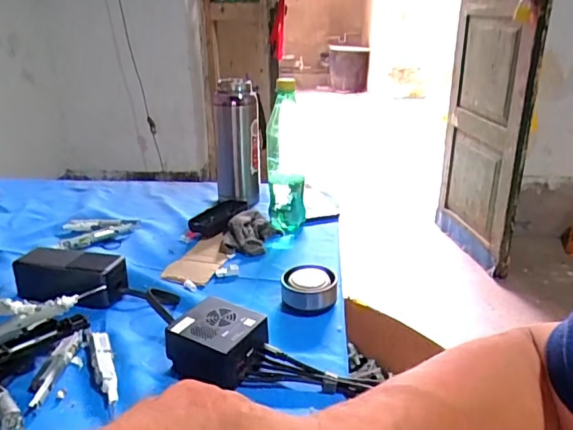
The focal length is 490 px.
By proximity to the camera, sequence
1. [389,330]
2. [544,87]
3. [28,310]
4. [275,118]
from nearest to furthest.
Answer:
[28,310], [275,118], [389,330], [544,87]

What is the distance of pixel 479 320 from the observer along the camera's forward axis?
1616mm

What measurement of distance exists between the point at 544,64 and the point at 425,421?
162.7 centimetres

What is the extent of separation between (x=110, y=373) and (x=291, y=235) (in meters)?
0.366

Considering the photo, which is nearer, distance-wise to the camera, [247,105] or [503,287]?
[247,105]

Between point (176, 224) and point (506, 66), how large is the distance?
1306mm

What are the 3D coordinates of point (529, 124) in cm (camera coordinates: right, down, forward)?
(81.7, -30.5, 165.4)

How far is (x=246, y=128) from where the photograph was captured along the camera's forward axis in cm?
83.1

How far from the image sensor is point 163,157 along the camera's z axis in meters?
2.049

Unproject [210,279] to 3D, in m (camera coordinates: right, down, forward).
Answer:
(-0.101, 0.085, 0.651)

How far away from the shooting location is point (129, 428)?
0.134 metres

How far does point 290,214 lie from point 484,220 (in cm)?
121.3

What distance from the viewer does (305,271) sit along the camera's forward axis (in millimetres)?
599

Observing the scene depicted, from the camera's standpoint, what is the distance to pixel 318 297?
56.3cm

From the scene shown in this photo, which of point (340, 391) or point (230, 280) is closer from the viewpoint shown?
point (340, 391)

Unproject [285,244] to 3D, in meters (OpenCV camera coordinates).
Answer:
(-0.001, 0.045, 0.746)

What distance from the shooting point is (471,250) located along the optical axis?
188.6 centimetres

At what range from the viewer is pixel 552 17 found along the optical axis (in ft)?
4.794

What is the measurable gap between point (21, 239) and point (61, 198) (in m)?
0.173

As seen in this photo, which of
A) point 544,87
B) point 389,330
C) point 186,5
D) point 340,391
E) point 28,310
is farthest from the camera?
point 186,5

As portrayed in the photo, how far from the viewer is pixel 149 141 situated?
2043 millimetres

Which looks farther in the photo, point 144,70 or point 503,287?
point 144,70

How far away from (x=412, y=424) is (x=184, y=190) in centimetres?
78.8
